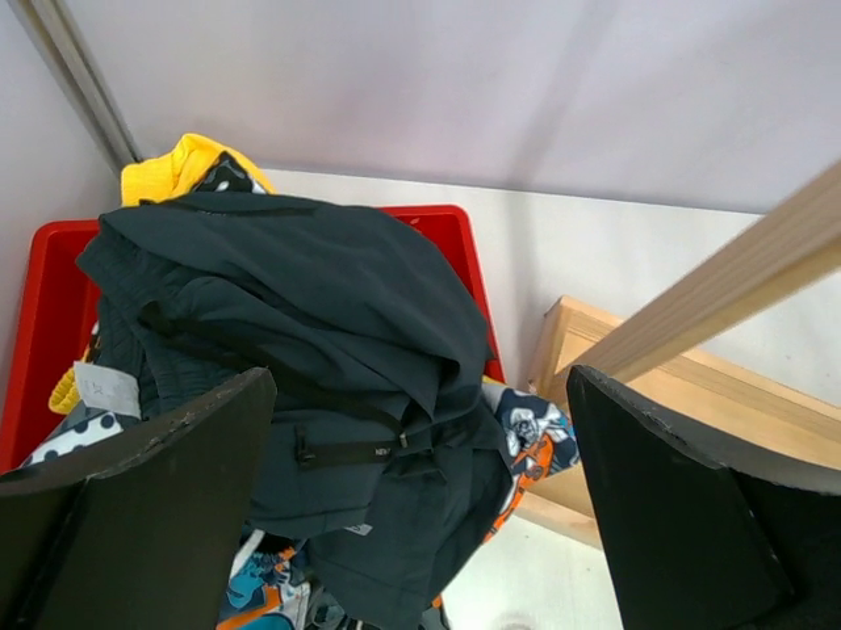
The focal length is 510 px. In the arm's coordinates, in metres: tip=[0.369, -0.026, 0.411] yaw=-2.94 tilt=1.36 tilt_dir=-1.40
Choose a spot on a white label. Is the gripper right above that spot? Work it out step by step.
White label: pixel (107, 387)
Going straight down, the gripper lands at: (376, 483)
Error right in the image ≈ -0.167 m
Error up in the image ≈ 0.048 m
Image right, in the arm's axes = (cos(yaw), sin(yaw)) = (cos(-2.94), sin(-2.94)) = (-0.980, -0.200)
Image up, in the arm's axes = (-sin(yaw), cos(yaw)) = (0.200, -0.980)
Move = error right × image right + error up × image up = -0.167 × (-0.980, -0.200) + 0.048 × (0.200, -0.980) = (0.173, -0.014) m
New position = tip + move = (0.369, -0.026) + (0.173, -0.014) = (0.542, -0.040) m
Distance to move = √(0.173² + (-0.014)²) = 0.174 m
Lined up (within 0.02 m)? 0.174 ≥ 0.02, so no
